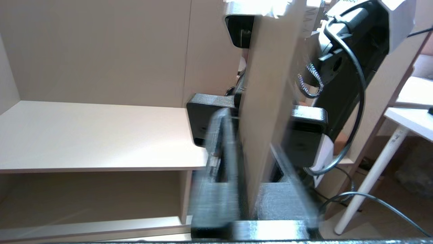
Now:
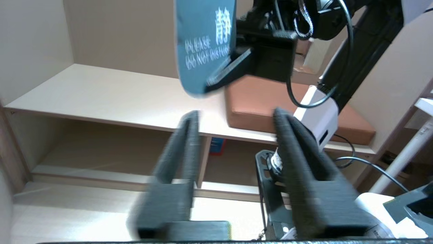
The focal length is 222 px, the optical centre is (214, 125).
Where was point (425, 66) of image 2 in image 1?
[388, 77]
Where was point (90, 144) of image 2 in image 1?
[48, 192]
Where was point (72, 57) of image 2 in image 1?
[17, 92]
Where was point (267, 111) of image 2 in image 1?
hidden
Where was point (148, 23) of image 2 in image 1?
[106, 50]
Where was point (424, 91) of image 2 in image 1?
[390, 100]
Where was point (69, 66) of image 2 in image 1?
[14, 105]
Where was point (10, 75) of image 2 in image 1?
out of view
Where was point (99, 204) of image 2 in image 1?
out of view
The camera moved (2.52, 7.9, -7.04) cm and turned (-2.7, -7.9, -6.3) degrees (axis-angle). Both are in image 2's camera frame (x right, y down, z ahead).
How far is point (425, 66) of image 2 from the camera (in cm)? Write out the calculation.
In image 1: (388, 77)
Lens distortion: too large to triangulate
Estimated depth ≈ 84.6 cm
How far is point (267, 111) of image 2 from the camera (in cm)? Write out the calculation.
In image 1: hidden, so can't triangulate
Estimated depth ≈ 101.6 cm
